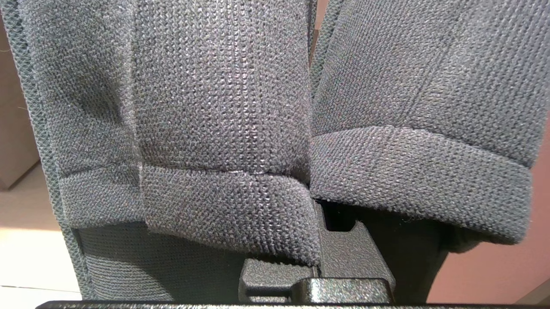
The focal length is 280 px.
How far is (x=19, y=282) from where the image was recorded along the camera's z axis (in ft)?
2.253

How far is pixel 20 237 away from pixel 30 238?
0.025 m

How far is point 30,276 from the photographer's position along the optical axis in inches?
27.51

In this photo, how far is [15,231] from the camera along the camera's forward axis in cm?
78.4

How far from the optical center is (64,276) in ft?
2.323

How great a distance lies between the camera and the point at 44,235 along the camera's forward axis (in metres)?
0.785

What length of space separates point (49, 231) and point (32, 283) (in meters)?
0.155

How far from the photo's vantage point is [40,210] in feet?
2.778

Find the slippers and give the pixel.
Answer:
(223, 129)

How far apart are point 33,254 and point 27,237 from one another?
0.072 m

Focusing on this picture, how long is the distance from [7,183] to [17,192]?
3.9 centimetres

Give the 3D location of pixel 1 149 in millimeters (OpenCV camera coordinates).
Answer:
(-838, -17, 833)

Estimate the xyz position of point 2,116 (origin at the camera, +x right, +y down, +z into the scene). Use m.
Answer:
(-0.828, -0.116, 0.827)

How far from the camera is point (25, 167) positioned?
0.923 m

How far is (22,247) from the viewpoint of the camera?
2.468 ft
